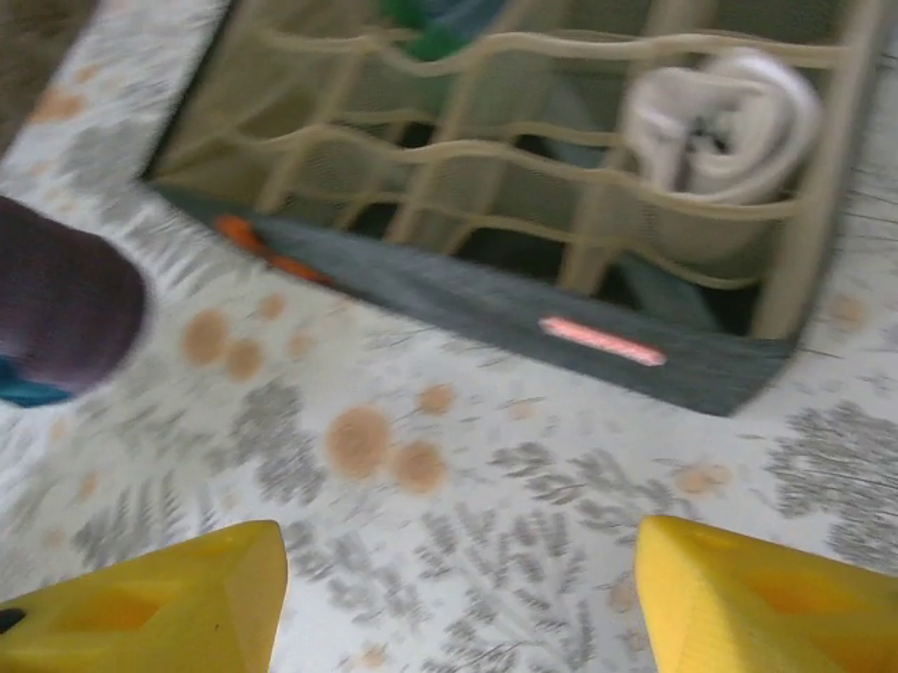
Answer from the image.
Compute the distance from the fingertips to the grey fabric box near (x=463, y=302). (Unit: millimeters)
Roughly 159 millimetres.
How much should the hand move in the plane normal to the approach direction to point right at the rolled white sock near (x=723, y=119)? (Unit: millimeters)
You'd move 104 millimetres to the right and 59 millimetres up.
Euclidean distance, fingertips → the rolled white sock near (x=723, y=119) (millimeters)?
196 millimetres away.
